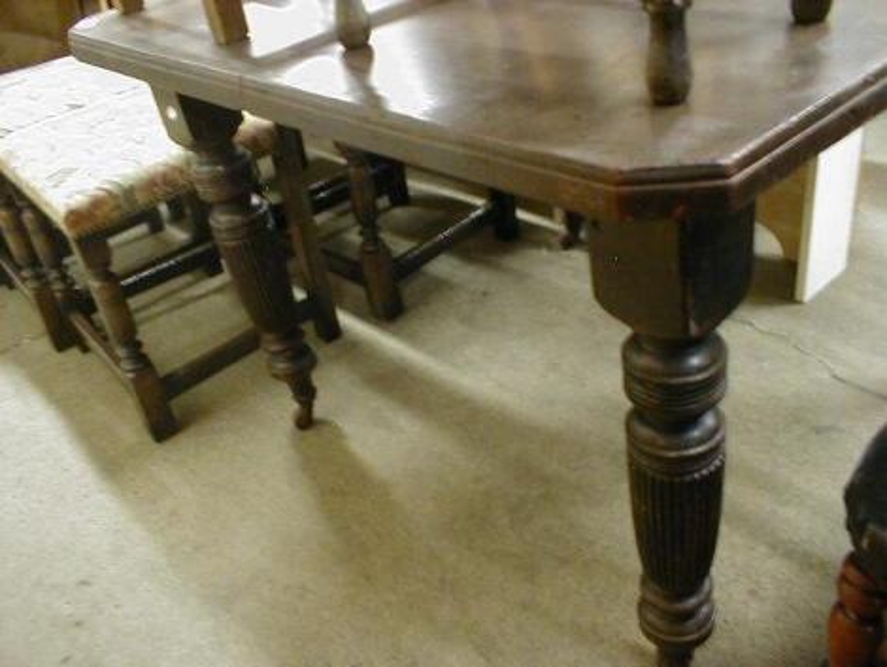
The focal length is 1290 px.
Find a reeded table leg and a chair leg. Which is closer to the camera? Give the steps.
Reeded table leg: at (676, 403), depth ≈ 164.7 cm
Chair leg: at (304, 231), depth ≈ 264.2 cm
Compare the depths: 164.7 < 264.2
Closer: reeded table leg
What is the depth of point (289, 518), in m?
2.35
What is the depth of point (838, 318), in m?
2.58
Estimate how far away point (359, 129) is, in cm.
167.9
